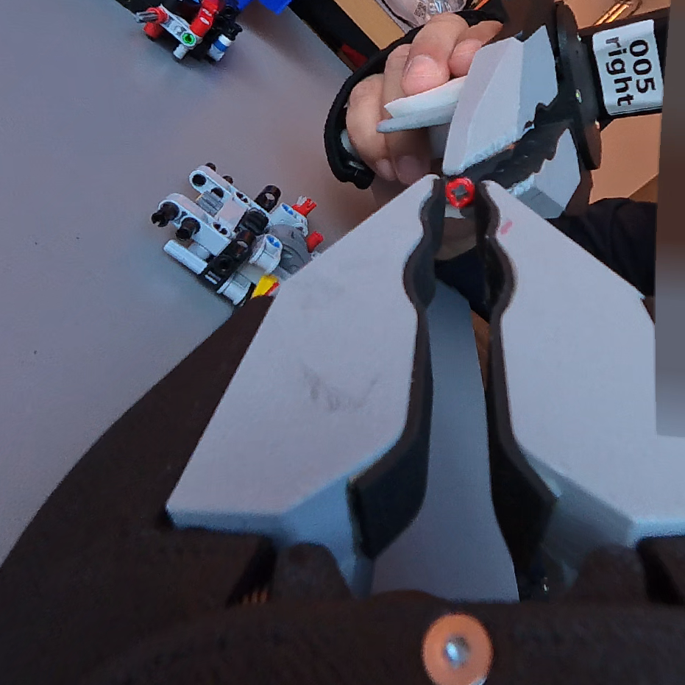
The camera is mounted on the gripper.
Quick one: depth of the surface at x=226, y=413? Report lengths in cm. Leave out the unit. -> 8
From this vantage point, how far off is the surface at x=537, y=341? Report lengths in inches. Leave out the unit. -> 3
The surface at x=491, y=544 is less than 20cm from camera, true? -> No
